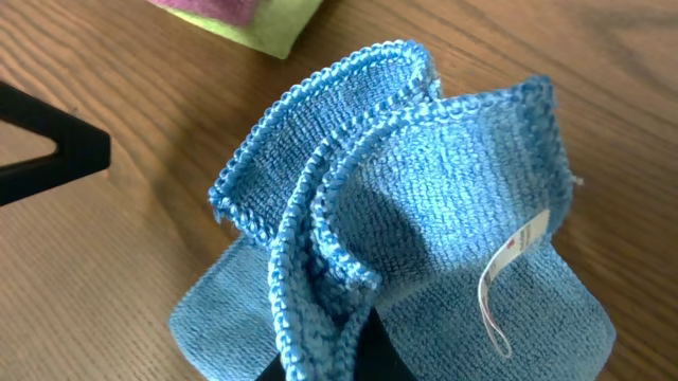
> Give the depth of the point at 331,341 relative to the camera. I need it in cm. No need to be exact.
7 cm.
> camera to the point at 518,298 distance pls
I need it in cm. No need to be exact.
It's about 15 cm away.
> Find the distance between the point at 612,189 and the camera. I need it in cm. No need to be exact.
17 cm.
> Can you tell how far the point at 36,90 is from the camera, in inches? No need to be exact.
10 in or so.
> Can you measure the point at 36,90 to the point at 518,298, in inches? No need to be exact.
Close to 13 in.
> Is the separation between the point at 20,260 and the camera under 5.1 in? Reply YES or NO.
NO
